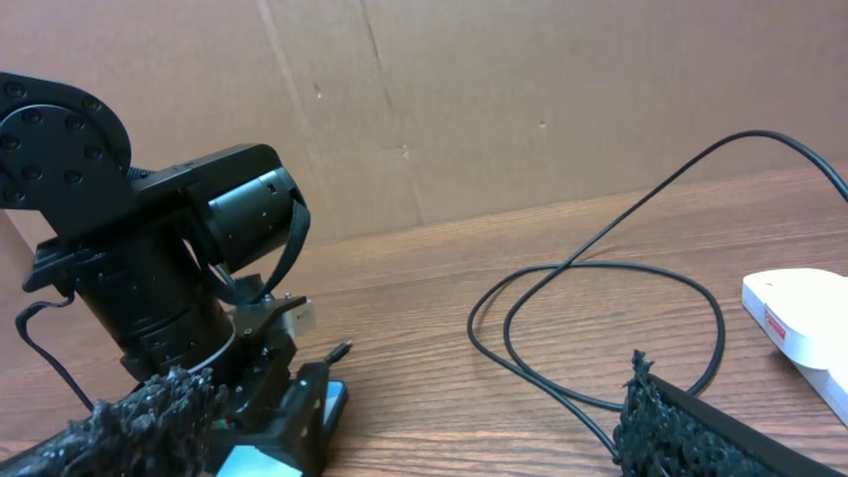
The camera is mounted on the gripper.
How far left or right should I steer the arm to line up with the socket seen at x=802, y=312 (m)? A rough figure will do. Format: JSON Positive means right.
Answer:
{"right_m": 0.23}
